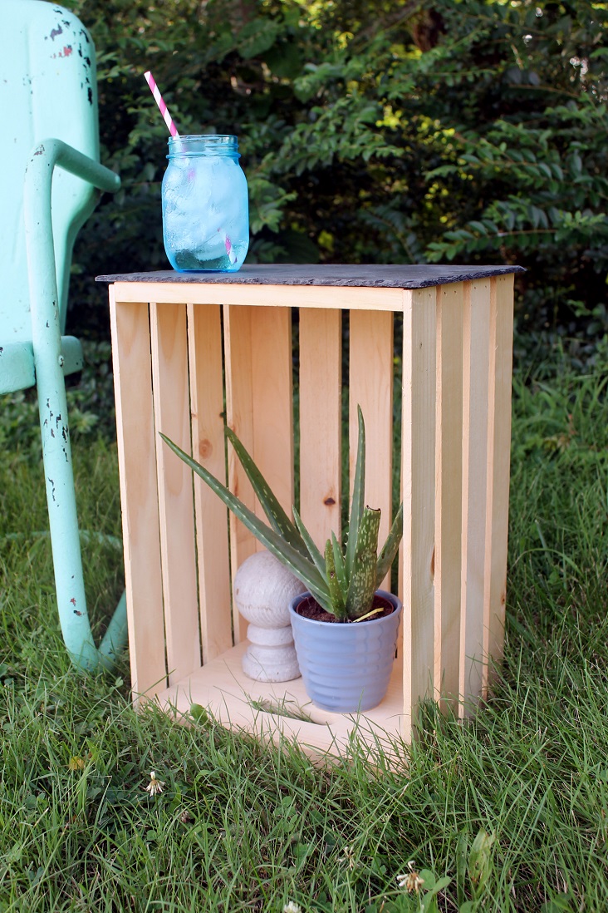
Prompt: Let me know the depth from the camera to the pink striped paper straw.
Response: 1.36 m

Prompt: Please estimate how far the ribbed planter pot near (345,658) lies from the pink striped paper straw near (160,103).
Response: 0.59 m

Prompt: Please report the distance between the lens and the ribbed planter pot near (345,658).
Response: 1.38 m

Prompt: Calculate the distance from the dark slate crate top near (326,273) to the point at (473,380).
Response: 0.18 m

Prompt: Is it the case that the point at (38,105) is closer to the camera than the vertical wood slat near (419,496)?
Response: no

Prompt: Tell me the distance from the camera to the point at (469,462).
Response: 1.34 m

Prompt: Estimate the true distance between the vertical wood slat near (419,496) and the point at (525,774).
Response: 0.28 m

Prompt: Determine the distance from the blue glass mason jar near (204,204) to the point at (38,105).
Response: 0.39 m

